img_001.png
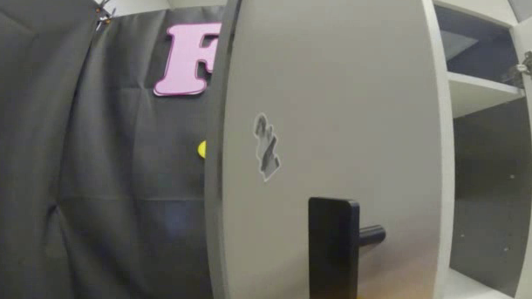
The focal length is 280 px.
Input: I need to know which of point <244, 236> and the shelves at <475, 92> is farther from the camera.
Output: the shelves at <475, 92>
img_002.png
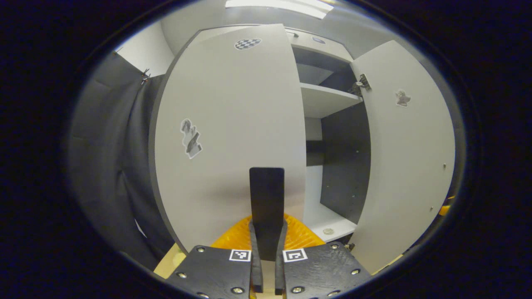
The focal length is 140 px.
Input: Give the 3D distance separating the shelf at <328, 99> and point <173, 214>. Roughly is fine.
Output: 48 cm
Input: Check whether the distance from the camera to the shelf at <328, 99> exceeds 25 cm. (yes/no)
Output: yes
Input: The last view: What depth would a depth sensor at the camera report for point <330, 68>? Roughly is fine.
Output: 35 cm
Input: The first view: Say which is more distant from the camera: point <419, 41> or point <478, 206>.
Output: point <478, 206>
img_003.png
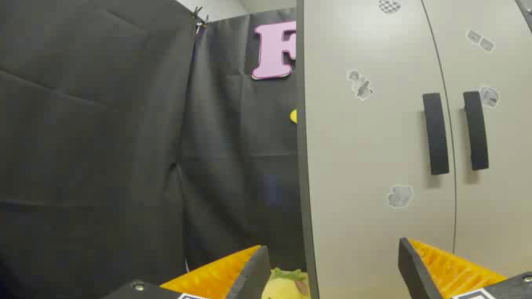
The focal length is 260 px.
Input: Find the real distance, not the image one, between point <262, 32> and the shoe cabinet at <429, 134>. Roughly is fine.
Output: 101 cm
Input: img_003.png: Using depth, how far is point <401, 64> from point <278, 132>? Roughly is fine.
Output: 67 cm
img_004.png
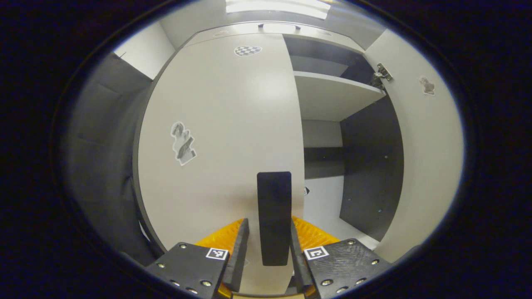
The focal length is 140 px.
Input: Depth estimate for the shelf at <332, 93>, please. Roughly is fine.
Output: 25 cm
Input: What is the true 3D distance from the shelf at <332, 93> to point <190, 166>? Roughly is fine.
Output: 33 cm
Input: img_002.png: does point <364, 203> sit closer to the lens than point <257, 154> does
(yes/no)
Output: no
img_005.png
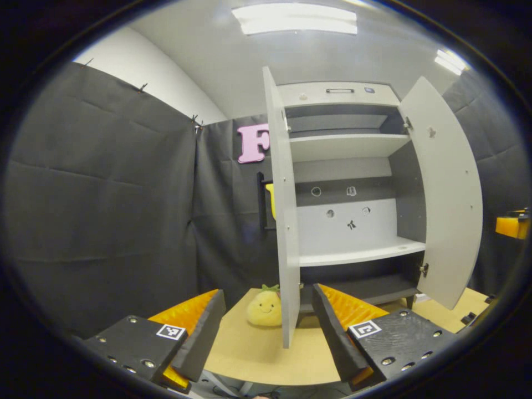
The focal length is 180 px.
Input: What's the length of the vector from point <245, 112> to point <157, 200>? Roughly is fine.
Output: 253 cm
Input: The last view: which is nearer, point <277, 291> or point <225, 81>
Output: point <277, 291>
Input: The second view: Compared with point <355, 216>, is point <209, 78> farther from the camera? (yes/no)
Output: no
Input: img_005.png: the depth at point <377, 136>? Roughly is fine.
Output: 52 cm
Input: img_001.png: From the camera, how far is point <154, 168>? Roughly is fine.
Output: 84 cm
